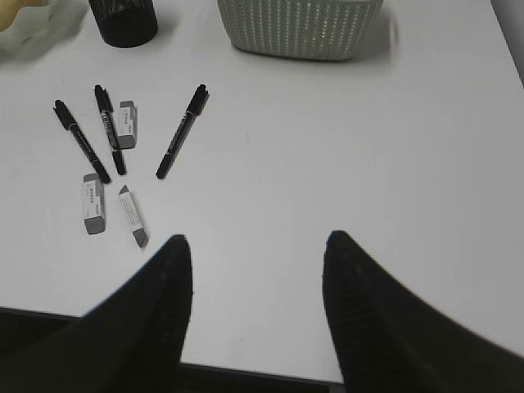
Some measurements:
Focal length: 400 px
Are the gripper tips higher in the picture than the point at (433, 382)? Yes.
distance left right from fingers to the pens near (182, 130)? About 7.6 centimetres to the left.
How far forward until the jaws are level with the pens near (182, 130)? Something like 31.2 centimetres.
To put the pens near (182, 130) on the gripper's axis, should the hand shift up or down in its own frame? Move the gripper down.
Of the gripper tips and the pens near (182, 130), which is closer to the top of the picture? The pens near (182, 130) is closer to the top edge than the gripper tips.
